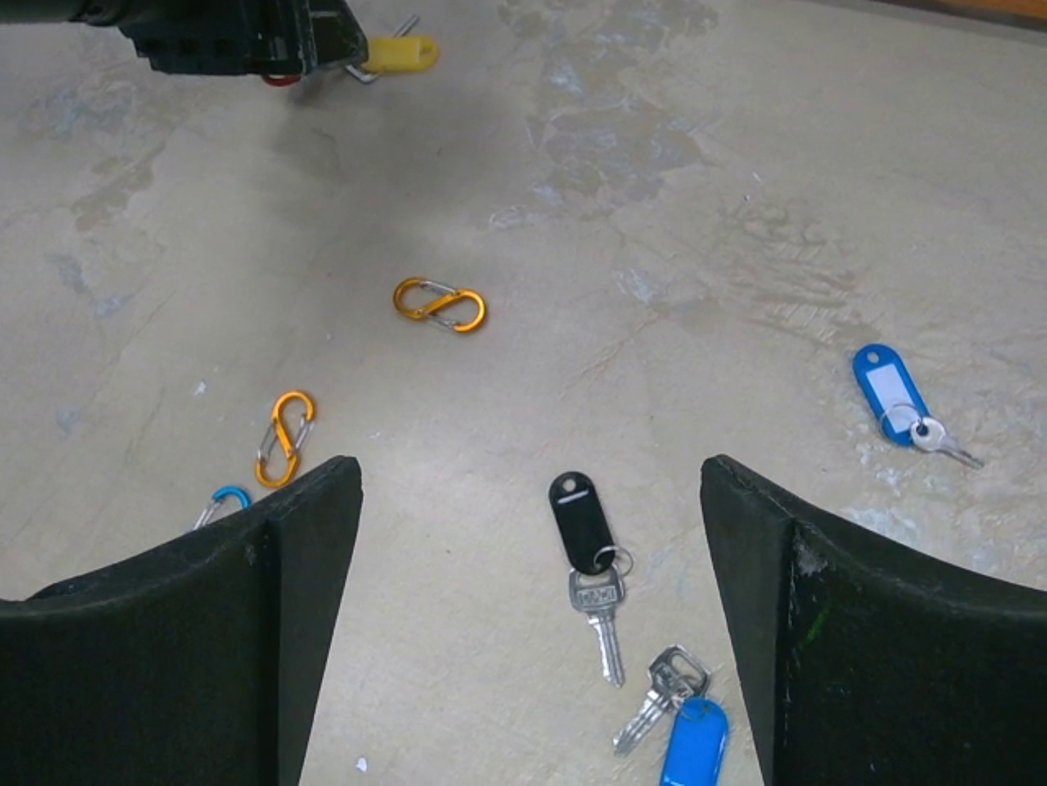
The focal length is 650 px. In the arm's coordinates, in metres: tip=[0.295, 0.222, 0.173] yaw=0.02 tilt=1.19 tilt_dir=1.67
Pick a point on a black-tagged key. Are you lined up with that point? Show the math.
Black-tagged key: at (579, 513)
Going straight down, the gripper lands at: (595, 528)
Error right in the image ≈ -0.007 m
Error up in the image ≈ 0.008 m
Image right, in the arm's axes = (cos(yaw), sin(yaw)) = (cos(0.02), sin(0.02)) = (1.000, 0.020)
Image up, in the arm's axes = (-sin(yaw), cos(yaw)) = (-0.020, 1.000)
Move = error right × image right + error up × image up = -0.007 × (1.000, 0.020) + 0.008 × (-0.020, 1.000) = (-0.007, 0.008) m
Target = tip + move = (0.295, 0.222) + (-0.007, 0.008) = (0.288, 0.230) m
Length of the move = √((-0.007)² + 0.008²) = 0.011 m
Lined up (within 0.02 m)? 0.011 < 0.02, so yes
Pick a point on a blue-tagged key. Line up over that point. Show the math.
Blue-tagged key: at (696, 745)
Going straight down, the gripper lands at: (595, 528)
Error right in the image ≈ 0.040 m
Error up in the image ≈ -0.090 m
Image right, in the arm's axes = (cos(yaw), sin(yaw)) = (cos(0.02), sin(0.02)) = (1.000, 0.020)
Image up, in the arm's axes = (-sin(yaw), cos(yaw)) = (-0.020, 1.000)
Move = error right × image right + error up × image up = 0.040 × (1.000, 0.020) + (-0.090) × (-0.020, 1.000) = (0.042, -0.089) m
Target = tip + move = (0.295, 0.222) + (0.042, -0.089) = (0.337, 0.133) m
Length of the move = √(0.042² + (-0.089)²) = 0.098 m
Lined up before the move (within 0.02 m)? 0.098 ≥ 0.02, so no
